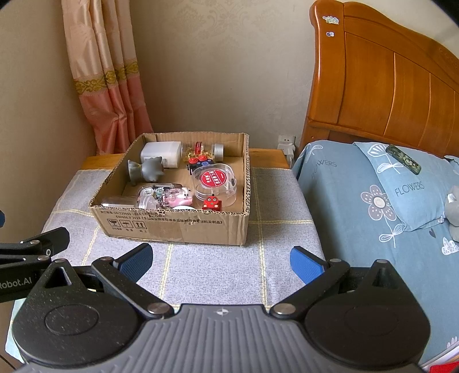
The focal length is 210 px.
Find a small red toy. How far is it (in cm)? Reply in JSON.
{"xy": [212, 203], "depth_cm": 31.9}
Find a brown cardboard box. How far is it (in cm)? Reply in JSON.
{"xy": [225, 227], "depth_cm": 30.0}
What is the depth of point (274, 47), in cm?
72.1
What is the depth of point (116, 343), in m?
0.04
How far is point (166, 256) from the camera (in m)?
0.32
